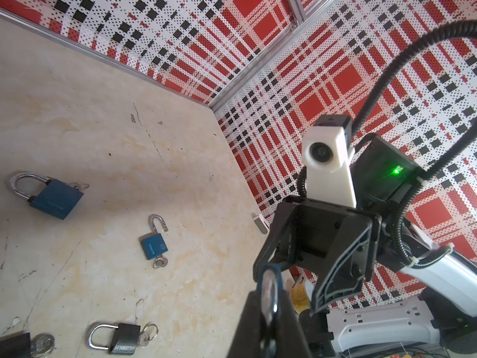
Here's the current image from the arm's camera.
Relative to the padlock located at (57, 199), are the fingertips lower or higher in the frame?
lower
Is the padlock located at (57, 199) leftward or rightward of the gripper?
left
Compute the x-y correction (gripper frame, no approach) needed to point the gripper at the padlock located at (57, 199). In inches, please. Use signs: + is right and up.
-11.2, -2.3
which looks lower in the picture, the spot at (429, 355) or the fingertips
the spot at (429, 355)
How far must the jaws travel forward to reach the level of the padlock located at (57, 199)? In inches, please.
7.4
